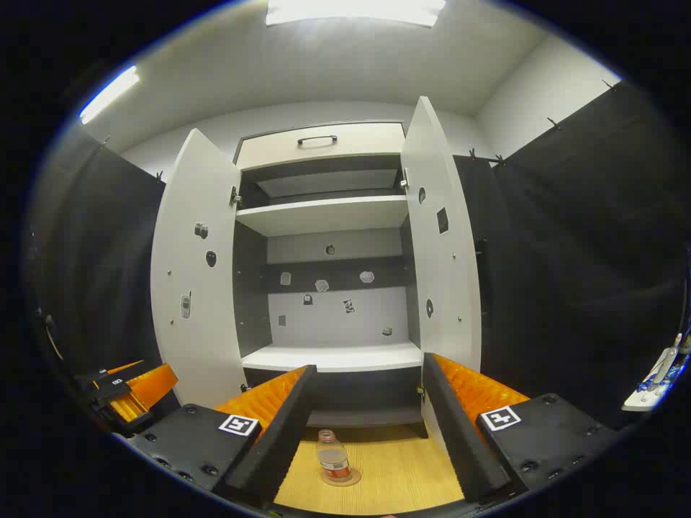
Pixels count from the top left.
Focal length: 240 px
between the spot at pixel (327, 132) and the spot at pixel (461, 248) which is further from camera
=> spot at pixel (327, 132)
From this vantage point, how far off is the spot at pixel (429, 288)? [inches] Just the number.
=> 17.2
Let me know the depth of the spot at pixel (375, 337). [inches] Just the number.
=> 30.6
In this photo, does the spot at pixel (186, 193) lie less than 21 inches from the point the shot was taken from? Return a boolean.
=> true
